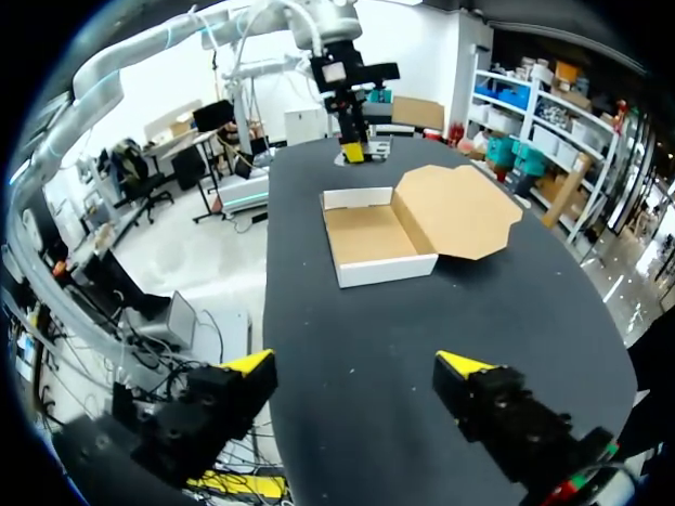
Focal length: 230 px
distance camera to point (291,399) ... 8.3 inches
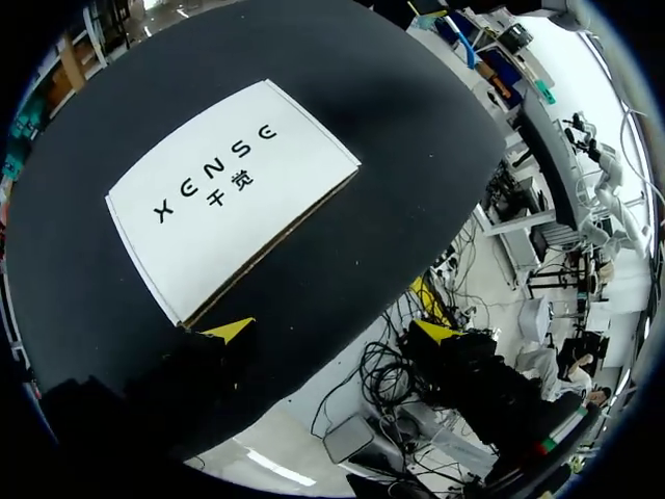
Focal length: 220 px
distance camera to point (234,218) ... 5.7 inches
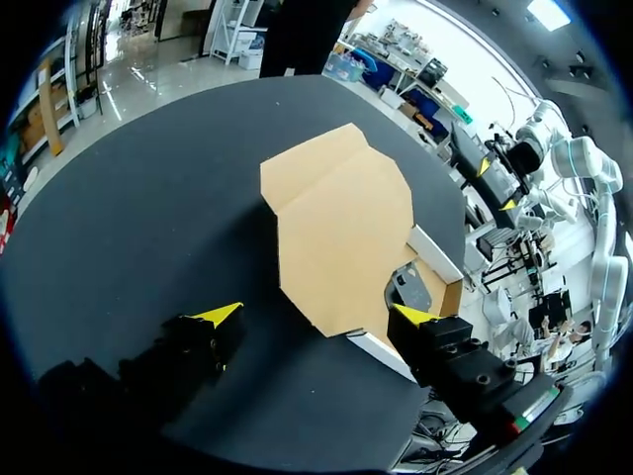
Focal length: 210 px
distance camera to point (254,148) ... 11.7 inches
